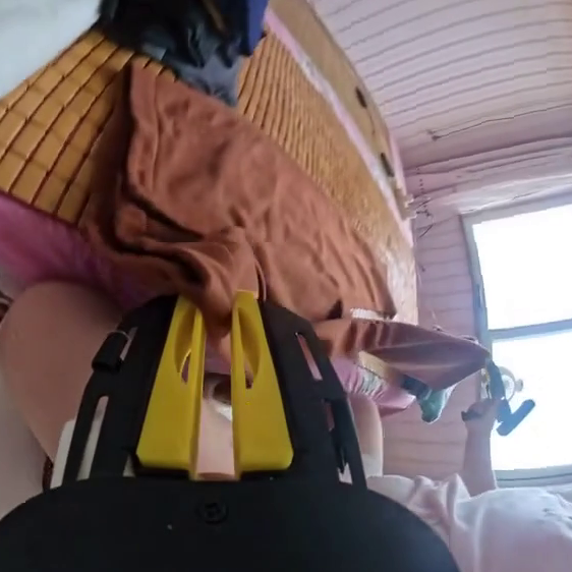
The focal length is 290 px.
Between the surface at (204, 78) and the surface at (94, 293), the object deeper in the scene is the surface at (204, 78).
The camera is separated from the surface at (68, 233) by 28 centimeters.
The image puts the surface at (18, 157) at a depth of 22 centimeters.
